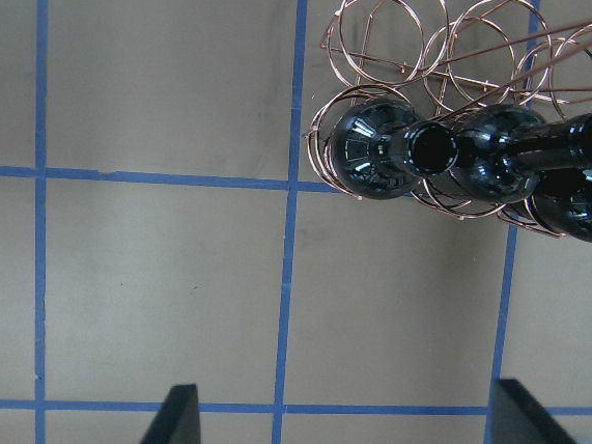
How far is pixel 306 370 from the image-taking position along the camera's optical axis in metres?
0.514

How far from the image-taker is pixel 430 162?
23.4cm

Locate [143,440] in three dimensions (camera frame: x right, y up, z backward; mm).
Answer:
(-36, -51, -115)

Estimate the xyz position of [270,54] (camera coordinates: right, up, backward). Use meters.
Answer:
(-0.025, 0.164, -0.466)

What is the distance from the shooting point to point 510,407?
0.428 ft

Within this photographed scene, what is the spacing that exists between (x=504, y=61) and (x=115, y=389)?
0.523m

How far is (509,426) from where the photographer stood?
0.131 metres

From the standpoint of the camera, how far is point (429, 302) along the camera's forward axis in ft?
1.677

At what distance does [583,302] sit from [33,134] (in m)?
0.598

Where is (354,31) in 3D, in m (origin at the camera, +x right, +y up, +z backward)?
(0.057, 0.188, -0.468)

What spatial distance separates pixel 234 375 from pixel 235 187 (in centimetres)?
19.8

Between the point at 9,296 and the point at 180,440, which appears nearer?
the point at 180,440

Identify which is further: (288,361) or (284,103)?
(288,361)

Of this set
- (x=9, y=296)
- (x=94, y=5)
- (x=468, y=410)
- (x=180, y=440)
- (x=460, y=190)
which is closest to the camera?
(x=180, y=440)

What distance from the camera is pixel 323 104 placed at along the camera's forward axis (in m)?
0.475

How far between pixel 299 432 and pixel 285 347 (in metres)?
0.098

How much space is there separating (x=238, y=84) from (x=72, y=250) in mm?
233

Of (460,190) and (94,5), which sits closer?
(460,190)

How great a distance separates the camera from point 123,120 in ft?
1.530

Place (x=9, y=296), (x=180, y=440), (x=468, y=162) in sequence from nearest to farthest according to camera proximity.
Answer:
1. (x=180, y=440)
2. (x=468, y=162)
3. (x=9, y=296)

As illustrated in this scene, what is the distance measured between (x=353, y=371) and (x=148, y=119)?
335mm

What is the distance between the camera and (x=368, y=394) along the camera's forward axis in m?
0.522

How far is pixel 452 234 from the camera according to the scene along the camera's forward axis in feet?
1.647
